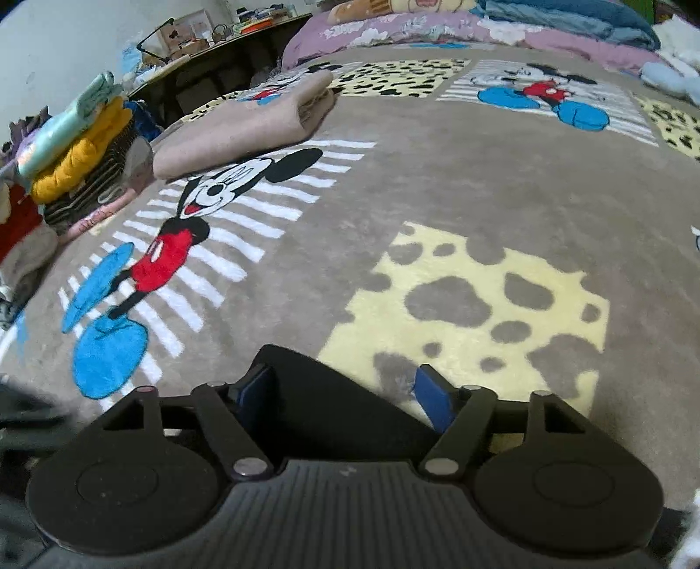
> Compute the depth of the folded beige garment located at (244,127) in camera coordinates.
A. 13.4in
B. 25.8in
A. 13.4in
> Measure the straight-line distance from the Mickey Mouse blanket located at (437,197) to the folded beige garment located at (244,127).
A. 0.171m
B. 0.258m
B. 0.258m
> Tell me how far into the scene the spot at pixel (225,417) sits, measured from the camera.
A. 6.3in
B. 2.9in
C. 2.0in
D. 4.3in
B. 2.9in
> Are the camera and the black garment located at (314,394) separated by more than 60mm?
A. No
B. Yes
B. Yes
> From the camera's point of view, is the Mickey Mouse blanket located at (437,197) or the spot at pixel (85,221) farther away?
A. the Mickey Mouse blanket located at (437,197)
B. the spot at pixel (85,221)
B. the spot at pixel (85,221)
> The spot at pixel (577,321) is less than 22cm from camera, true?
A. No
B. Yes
B. Yes
